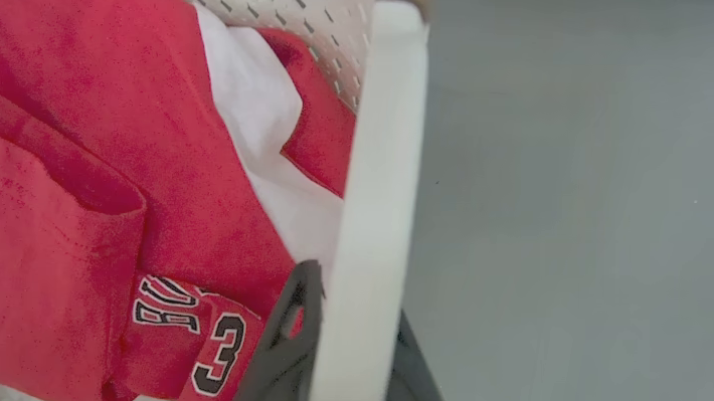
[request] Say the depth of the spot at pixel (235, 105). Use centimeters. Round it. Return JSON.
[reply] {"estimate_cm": 17}
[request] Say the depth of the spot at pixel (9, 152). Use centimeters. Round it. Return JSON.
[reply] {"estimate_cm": 17}
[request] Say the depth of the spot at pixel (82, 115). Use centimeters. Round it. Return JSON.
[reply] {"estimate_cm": 18}
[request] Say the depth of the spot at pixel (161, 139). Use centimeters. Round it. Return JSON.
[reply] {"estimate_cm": 17}
